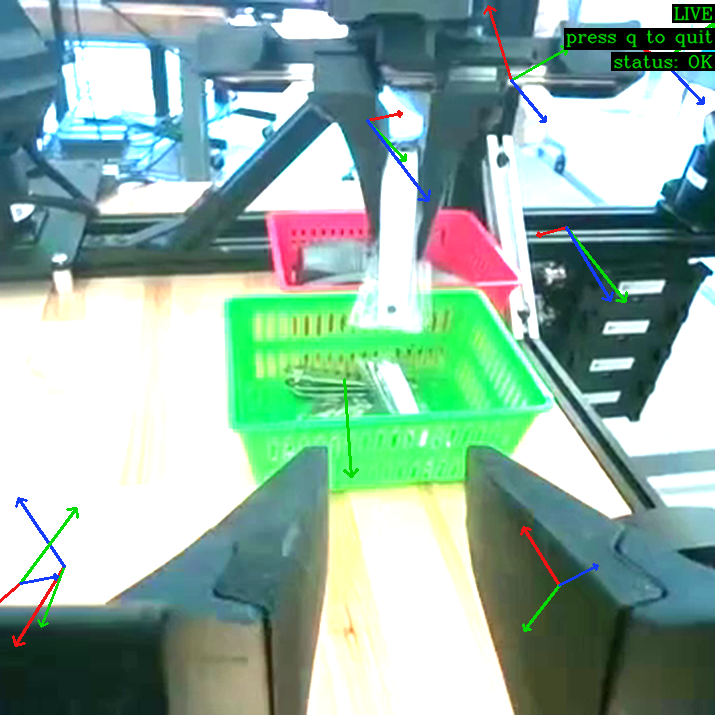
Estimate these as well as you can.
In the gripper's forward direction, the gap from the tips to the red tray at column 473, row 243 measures 14.2 inches.
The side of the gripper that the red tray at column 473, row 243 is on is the right.
